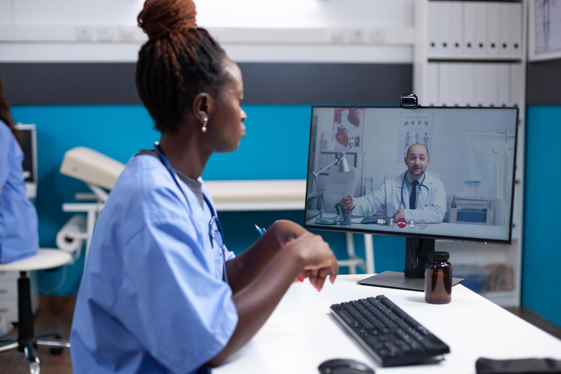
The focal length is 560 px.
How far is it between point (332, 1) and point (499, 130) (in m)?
2.18

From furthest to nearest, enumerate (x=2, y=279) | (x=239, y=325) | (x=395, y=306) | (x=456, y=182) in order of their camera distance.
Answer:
(x=2, y=279) → (x=456, y=182) → (x=395, y=306) → (x=239, y=325)

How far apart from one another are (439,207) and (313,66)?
80.7 inches

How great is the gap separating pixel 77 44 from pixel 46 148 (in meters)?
0.59

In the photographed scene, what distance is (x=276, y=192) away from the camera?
279cm

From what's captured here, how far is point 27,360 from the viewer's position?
2398mm

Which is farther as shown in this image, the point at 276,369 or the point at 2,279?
the point at 2,279

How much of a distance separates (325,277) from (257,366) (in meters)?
0.25

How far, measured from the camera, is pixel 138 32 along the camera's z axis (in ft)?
10.0

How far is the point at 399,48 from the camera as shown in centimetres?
324

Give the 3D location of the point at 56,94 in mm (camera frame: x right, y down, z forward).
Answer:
(-1222, -505, 3098)

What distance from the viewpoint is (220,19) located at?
10.3 feet

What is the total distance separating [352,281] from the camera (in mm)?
1401

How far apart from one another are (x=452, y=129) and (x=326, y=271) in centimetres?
48

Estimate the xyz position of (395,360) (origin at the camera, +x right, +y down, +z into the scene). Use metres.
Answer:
(0.18, 0.27, 0.87)

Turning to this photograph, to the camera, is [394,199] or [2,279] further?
[2,279]

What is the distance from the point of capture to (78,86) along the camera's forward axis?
311 cm

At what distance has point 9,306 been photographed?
9.55ft

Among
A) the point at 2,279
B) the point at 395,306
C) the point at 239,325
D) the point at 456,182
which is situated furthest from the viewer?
the point at 2,279

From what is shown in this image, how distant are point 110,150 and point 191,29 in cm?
229

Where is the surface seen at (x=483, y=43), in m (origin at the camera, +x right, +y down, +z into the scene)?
(1.11, -0.78, 3.07)

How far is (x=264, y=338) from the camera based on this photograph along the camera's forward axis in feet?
3.32

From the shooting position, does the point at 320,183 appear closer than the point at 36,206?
Yes
